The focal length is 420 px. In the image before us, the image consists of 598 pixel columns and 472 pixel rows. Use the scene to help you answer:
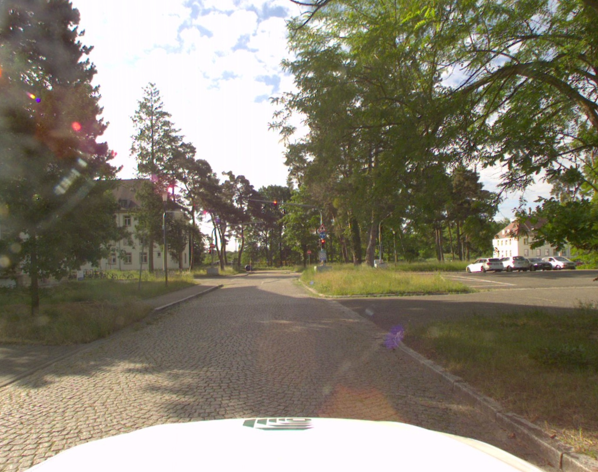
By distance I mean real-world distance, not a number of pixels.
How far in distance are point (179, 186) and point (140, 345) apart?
4842cm

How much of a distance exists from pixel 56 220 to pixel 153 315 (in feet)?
13.7

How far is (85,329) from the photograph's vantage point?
9204 millimetres

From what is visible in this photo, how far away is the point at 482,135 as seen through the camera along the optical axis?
4966 millimetres

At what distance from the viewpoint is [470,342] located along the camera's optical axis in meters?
6.28

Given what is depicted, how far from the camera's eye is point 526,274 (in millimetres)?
29273

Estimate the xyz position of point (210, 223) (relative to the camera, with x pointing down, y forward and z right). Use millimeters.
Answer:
(-1659, 55448, -11988)

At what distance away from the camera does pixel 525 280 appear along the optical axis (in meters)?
24.8

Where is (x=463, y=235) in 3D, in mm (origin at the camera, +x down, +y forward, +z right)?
(13, 9479, 3581)

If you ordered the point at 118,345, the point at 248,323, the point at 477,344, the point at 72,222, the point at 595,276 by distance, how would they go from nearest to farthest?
the point at 595,276 → the point at 477,344 → the point at 118,345 → the point at 248,323 → the point at 72,222

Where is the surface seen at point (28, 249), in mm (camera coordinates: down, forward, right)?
(346, 10021, -6744)

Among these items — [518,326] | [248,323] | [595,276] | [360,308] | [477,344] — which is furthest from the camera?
[360,308]

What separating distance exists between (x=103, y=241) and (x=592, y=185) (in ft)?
43.1

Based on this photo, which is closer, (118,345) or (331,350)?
(331,350)

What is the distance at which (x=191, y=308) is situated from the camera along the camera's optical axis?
1469 centimetres

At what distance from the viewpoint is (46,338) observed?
8851mm

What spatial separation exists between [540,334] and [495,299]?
8412 mm

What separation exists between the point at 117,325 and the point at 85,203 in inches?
138

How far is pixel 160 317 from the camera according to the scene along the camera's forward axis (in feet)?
40.1

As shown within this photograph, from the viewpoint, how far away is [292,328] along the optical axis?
31.6 ft

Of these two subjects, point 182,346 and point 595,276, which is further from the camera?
point 182,346

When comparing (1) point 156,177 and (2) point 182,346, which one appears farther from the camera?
(1) point 156,177

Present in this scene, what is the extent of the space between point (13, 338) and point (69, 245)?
99.2 inches
